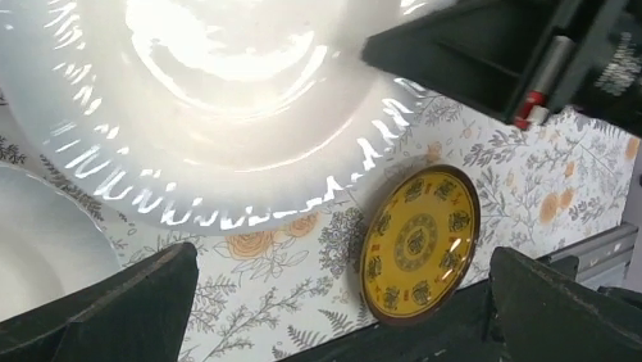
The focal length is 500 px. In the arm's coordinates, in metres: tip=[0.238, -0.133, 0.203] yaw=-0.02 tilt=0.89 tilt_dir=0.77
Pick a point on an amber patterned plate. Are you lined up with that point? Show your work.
Amber patterned plate: at (422, 240)
Spot straight below the gripper: (189, 180)
Gap right in the picture ≈ 0.244 m
Gap up in the picture ≈ -0.114 m
Picture right, in the arm's axes = (cos(yaw), sin(yaw)) = (cos(-0.02), sin(-0.02)) = (1.000, -0.020)
Picture up, in the arm's axes = (-sin(yaw), cos(yaw)) = (0.020, 1.000)
Move = gap right × picture right + gap up × picture up = 0.244 × (1.000, -0.020) + (-0.114) × (0.020, 1.000) = (0.242, -0.119) m
New position = tip + move = (0.238, -0.133) + (0.242, -0.119) = (0.480, -0.252) m
Distance to move = √(0.242² + (-0.119)²) = 0.270 m
Lined up (within 0.02 m)? 0.270 ≥ 0.02, so no
